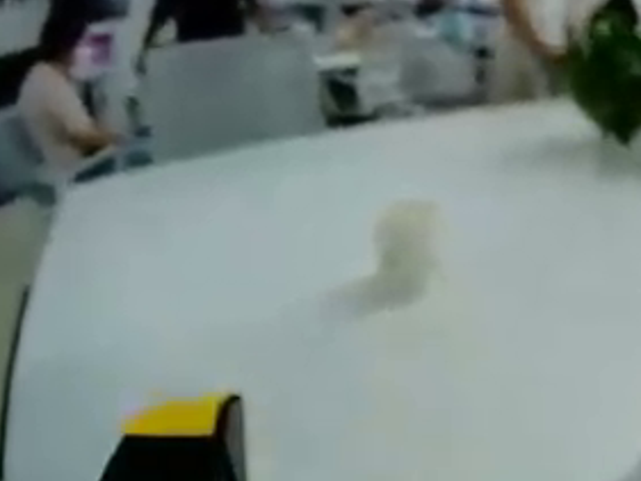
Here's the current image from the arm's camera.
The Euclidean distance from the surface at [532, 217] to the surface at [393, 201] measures 216 mm.
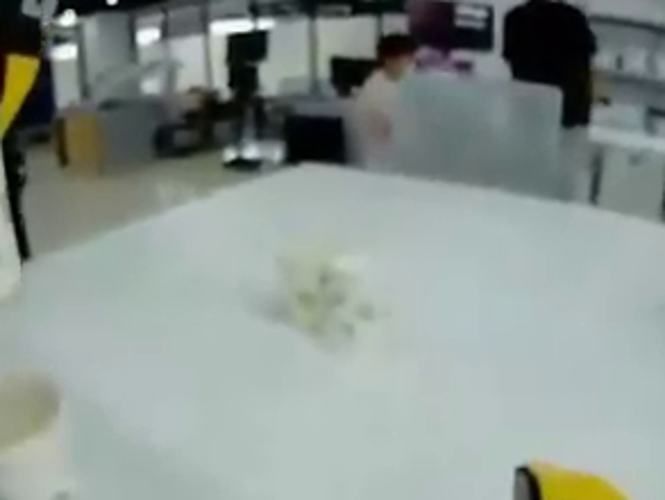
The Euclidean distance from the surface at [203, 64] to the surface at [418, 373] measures 6157 mm.
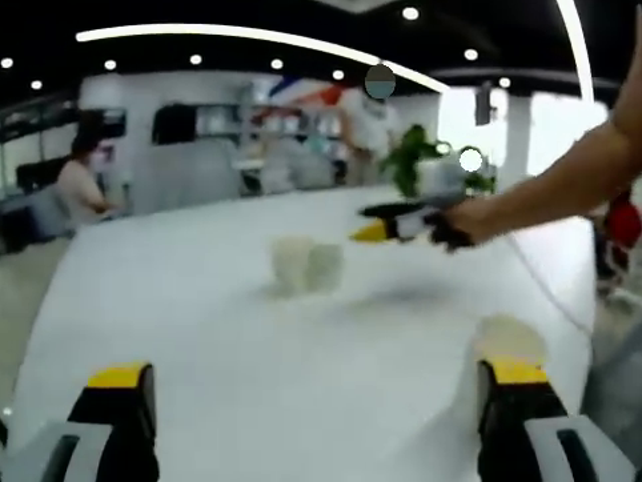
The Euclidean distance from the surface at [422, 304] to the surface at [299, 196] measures 902 mm.
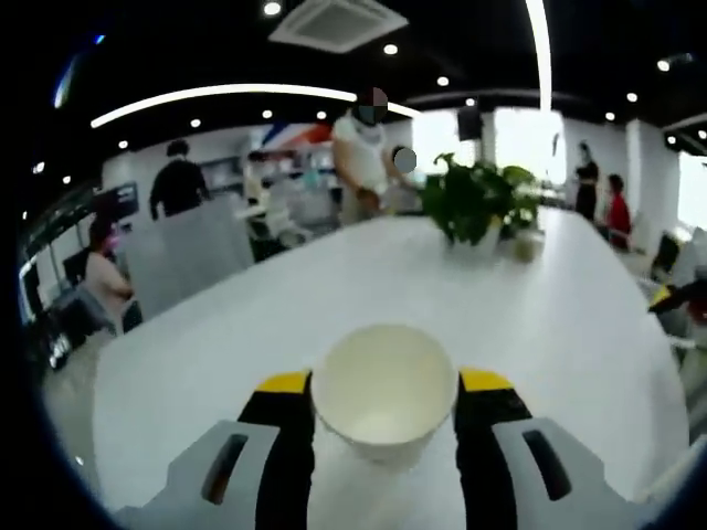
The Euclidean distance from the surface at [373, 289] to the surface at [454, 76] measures 4781 mm.
